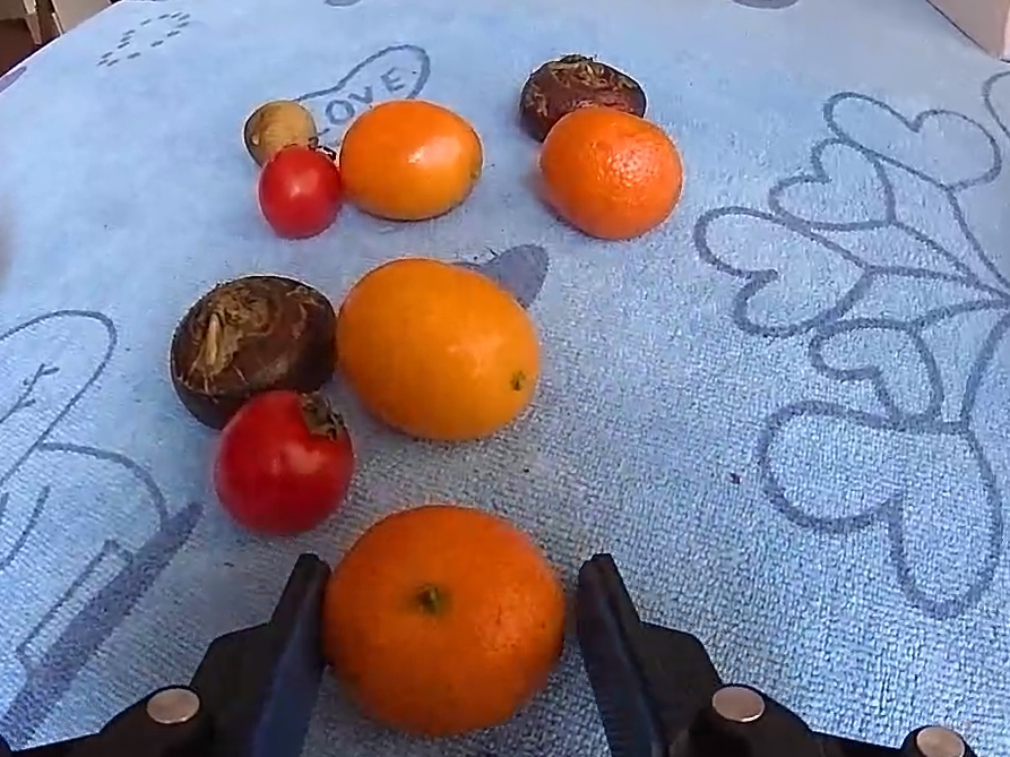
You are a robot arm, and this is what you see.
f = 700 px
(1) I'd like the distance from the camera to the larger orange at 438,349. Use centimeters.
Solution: It's roughly 13.3 centimeters from the lens.
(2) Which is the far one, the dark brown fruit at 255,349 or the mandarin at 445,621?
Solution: The dark brown fruit lies farther out.
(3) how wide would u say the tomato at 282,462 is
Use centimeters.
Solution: Just about 2.8 centimeters.
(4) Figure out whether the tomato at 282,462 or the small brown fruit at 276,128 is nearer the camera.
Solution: I'd say the tomato.
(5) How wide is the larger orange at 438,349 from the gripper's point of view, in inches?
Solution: 1.7 inches
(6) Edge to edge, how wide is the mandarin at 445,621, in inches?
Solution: 1.5 inches or so.
